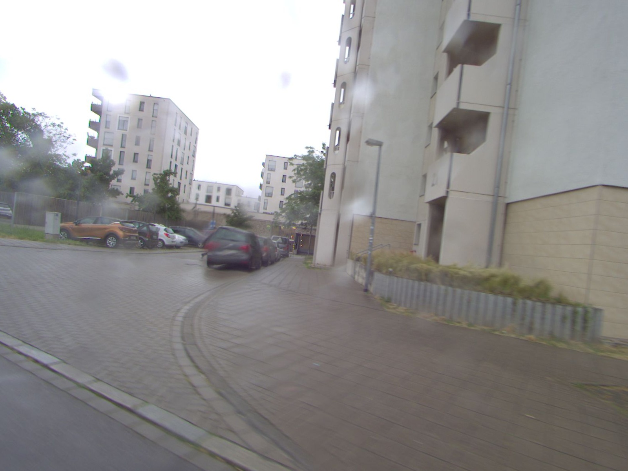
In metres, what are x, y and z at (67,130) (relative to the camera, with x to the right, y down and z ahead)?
(-28.67, -11.71, 45.49)

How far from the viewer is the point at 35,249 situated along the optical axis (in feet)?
47.1

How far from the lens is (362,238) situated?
21730 mm

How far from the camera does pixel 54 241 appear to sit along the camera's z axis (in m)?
17.5

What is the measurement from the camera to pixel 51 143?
4439cm

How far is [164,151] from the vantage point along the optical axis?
220 feet

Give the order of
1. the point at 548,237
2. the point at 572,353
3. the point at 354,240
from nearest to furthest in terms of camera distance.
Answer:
the point at 572,353 → the point at 548,237 → the point at 354,240

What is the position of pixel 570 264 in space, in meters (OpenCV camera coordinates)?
(5.81, 0.64, 8.73)

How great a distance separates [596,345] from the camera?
766 centimetres

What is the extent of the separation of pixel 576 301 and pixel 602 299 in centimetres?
47

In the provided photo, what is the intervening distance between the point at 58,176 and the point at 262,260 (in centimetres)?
3617

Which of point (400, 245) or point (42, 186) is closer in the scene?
point (400, 245)

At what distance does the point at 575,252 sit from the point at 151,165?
223 feet

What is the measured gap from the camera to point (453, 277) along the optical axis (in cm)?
912

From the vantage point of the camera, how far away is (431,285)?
9.31m

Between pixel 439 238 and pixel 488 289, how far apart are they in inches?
229

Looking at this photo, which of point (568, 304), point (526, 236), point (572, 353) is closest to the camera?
point (572, 353)

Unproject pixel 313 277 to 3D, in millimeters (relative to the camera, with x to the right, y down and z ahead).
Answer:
(-37, 1632, 15603)

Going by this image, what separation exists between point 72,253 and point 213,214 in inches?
2094

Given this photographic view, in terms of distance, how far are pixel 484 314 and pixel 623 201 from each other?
3.60 metres

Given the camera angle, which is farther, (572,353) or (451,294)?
(451,294)

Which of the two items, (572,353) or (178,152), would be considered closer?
(572,353)

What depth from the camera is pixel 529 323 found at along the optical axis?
26.3 ft
